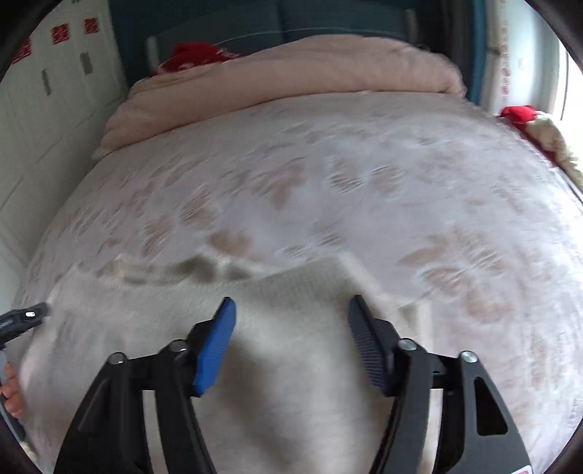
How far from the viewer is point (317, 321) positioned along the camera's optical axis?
15.9cm

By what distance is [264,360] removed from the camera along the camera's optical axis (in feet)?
0.46

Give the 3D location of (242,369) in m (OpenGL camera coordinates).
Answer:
(-0.035, -0.088, -0.137)

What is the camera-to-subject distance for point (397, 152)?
377mm

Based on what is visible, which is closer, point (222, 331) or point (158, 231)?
point (222, 331)

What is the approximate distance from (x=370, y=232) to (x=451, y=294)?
120 millimetres

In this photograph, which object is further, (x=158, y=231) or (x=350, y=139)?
(x=350, y=139)

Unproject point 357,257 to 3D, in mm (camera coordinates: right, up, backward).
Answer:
(70, -15, -234)

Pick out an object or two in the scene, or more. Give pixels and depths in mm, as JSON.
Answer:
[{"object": "bedspread", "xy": [328, 175], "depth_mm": 340}, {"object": "rolled pink duvet", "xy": [292, 77], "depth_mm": 663}]

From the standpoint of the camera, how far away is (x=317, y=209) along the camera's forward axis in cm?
29.0

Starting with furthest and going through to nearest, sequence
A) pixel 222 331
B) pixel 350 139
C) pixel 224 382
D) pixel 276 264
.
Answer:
1. pixel 350 139
2. pixel 276 264
3. pixel 224 382
4. pixel 222 331

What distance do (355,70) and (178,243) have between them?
92.7cm

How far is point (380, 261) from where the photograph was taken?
0.750 feet

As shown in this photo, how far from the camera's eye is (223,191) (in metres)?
0.34

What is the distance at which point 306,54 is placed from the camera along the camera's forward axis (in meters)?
0.66

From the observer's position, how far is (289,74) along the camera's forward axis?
657 millimetres

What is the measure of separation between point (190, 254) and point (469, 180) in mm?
479

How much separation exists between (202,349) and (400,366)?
73 mm
